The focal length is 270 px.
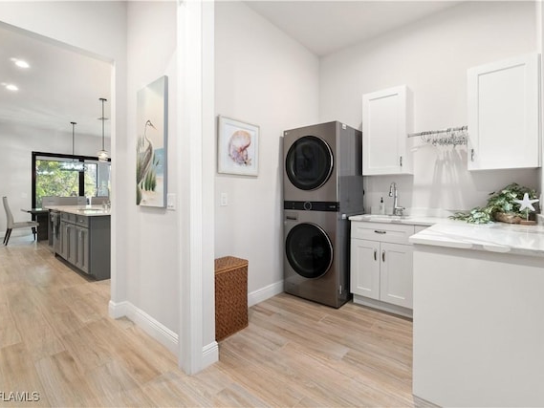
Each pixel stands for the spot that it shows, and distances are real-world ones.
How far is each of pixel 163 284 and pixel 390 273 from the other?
194 cm

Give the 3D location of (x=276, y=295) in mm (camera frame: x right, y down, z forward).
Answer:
(55, 1010, 2996)

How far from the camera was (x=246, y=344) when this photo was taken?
2.04m

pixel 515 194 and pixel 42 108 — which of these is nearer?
pixel 515 194

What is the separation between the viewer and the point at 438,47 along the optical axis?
8.97 ft

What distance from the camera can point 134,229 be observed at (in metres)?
2.42

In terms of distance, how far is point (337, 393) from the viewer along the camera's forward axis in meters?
1.53

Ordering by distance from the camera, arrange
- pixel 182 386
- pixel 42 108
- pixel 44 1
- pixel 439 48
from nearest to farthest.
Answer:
pixel 182 386 < pixel 44 1 < pixel 439 48 < pixel 42 108

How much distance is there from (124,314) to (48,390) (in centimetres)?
94

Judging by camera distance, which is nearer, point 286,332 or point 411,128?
point 286,332

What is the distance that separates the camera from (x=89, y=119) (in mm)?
6389

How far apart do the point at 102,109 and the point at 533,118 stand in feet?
21.8

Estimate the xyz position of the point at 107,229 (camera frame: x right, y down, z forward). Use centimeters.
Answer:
(-217, 34, 366)

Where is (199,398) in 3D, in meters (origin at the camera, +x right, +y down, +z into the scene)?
(-0.39, 1.06, 1.49)

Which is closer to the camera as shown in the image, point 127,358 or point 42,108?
point 127,358

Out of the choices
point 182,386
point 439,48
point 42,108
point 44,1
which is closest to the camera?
point 182,386

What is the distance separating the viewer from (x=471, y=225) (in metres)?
1.91

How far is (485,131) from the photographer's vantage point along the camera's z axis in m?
2.19

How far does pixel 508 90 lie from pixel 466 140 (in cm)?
53

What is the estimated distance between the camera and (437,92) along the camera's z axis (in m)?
2.74

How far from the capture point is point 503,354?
117 centimetres

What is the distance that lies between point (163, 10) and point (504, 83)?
8.82 feet

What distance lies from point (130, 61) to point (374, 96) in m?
2.37
